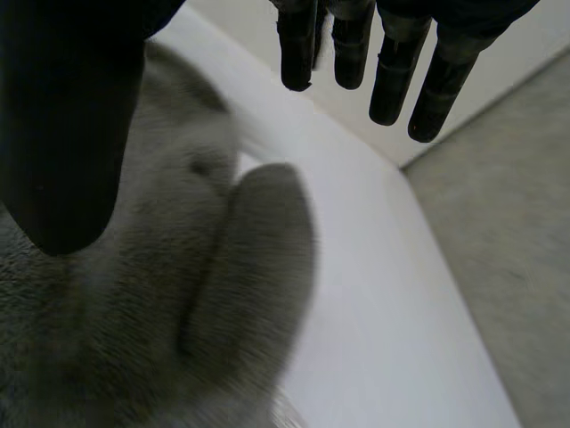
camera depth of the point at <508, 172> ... 67.3cm.
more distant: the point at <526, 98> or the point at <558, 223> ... The point at <526, 98>.
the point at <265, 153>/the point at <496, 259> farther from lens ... The point at <496, 259>.
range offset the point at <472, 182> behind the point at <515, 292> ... 13.8cm.
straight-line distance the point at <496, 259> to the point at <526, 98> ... 34.4cm.
